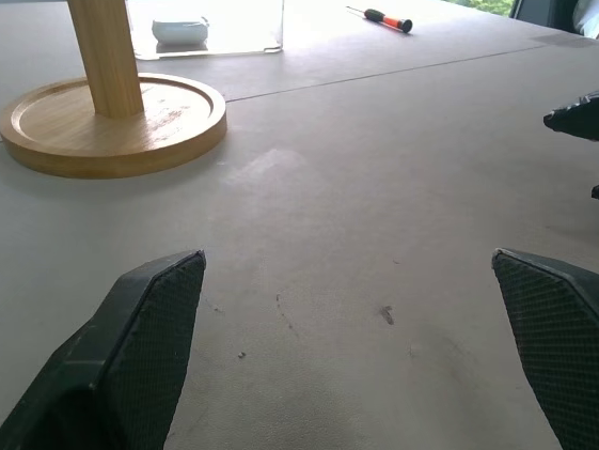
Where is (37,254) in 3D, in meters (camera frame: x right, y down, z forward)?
(-0.113, 0.013, 0.183)

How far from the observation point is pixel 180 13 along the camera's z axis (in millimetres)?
414

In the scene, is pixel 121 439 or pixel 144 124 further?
pixel 144 124

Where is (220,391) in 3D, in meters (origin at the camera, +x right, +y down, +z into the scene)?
(-0.026, 0.054, 0.135)

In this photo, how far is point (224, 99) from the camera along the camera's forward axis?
1.124 ft

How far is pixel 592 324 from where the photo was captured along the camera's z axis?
0.07 m

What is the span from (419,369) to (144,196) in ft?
0.54

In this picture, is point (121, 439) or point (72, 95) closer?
point (121, 439)

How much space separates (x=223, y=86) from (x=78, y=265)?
9.24 inches

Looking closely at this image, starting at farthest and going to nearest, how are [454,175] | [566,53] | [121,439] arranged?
1. [566,53]
2. [454,175]
3. [121,439]

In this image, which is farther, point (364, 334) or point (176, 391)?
point (364, 334)

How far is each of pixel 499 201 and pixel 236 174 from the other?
150 millimetres

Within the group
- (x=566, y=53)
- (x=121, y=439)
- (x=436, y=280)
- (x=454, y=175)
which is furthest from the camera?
(x=566, y=53)

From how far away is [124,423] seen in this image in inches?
2.37

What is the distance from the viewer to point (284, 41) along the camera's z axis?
19.47 inches

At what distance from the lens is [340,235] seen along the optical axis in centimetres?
20.5

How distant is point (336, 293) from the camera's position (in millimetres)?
173

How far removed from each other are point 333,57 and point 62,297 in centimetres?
37.9

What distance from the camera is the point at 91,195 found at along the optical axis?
0.23 m

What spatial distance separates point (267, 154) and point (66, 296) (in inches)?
5.76

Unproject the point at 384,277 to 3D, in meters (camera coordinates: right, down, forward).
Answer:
(0.037, 0.023, 0.181)

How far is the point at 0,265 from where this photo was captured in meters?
0.18

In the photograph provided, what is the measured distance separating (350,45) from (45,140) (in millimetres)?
362
